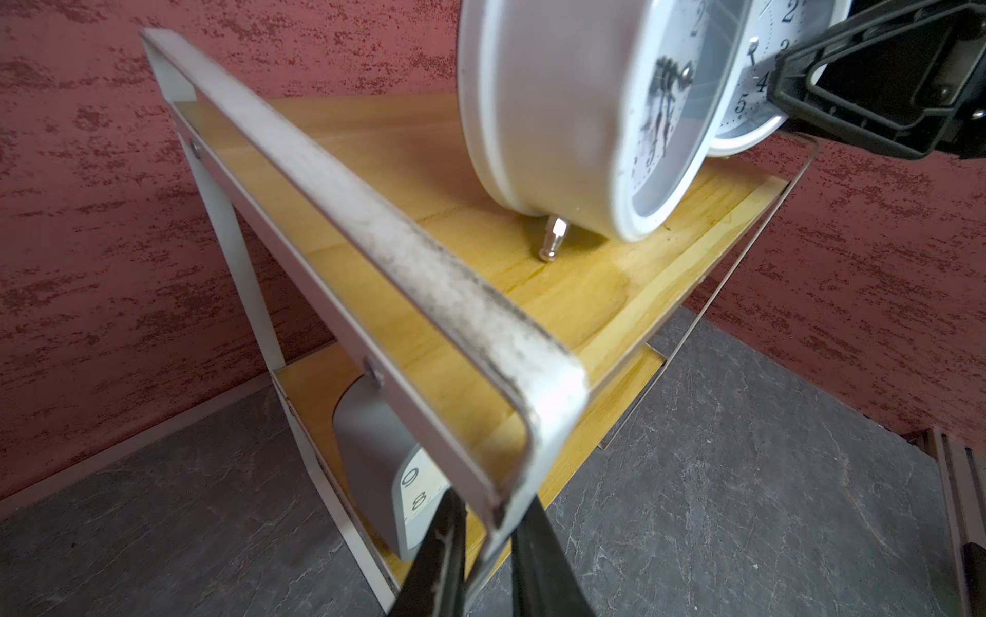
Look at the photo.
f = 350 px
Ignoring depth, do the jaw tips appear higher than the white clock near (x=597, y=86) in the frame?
No.
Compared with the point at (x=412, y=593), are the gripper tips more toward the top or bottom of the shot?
Top.
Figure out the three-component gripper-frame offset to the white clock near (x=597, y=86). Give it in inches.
0.8 inches to the right / 3.7 inches up / 0.6 inches forward.
